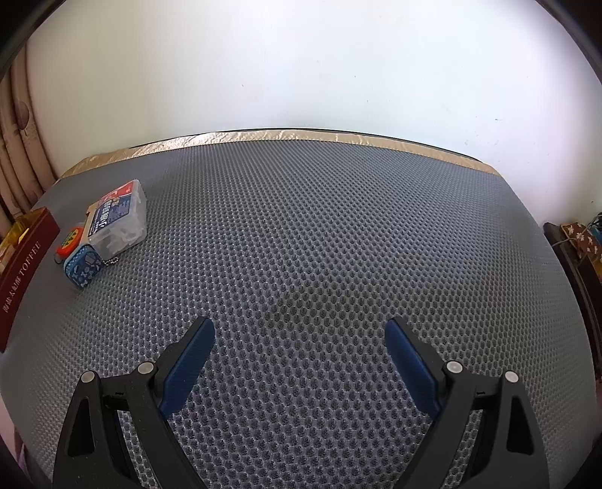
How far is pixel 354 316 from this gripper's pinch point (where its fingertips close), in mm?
56

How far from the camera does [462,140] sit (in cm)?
40.0

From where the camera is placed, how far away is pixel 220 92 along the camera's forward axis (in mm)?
380

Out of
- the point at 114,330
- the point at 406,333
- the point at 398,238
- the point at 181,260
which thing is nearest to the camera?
the point at 406,333

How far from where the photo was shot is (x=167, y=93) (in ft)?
1.21

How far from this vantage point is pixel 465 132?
1.260ft

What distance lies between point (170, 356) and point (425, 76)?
0.56m

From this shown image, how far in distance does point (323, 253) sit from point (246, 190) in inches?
5.08

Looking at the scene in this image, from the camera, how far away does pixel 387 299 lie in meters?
0.18

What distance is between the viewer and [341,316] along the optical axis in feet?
0.56

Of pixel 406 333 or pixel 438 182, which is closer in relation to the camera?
pixel 406 333

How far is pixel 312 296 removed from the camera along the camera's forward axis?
17.8 centimetres

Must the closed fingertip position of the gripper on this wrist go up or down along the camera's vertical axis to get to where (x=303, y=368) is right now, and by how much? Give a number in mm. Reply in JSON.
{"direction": "down", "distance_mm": 39}

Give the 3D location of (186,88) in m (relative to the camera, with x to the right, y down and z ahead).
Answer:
(-0.260, -0.371, 0.367)

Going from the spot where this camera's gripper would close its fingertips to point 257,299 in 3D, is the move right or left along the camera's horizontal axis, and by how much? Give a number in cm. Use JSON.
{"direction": "left", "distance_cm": 3.5}

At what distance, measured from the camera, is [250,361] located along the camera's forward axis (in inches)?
5.57

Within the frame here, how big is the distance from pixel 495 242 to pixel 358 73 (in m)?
0.39

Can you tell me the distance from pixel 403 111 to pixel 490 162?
0.940 ft

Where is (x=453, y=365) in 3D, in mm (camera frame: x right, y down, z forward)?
(58, 42, 67)

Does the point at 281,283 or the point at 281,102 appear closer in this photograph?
the point at 281,283

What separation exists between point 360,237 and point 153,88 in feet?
1.88

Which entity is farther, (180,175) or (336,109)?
(336,109)

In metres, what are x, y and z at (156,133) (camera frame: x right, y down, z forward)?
(-0.372, -0.309, 0.442)

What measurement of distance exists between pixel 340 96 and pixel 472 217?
33.5 centimetres

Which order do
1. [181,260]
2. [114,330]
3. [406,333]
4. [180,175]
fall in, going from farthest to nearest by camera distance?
[180,175] → [181,260] → [114,330] → [406,333]

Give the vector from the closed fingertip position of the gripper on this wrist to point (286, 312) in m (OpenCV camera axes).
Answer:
(-0.013, 0.006, 0.039)

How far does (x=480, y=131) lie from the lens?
0.37 metres
